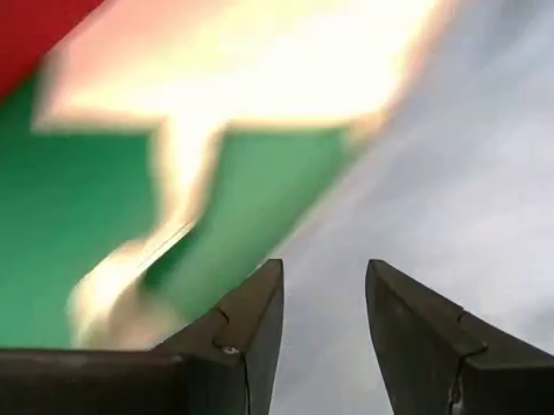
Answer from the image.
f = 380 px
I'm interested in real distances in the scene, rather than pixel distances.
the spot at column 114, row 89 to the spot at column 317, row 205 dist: 14 centimetres
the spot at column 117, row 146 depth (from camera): 24 centimetres
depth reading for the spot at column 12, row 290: 24 centimetres
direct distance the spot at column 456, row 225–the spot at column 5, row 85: 29 centimetres
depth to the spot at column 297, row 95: 23 centimetres
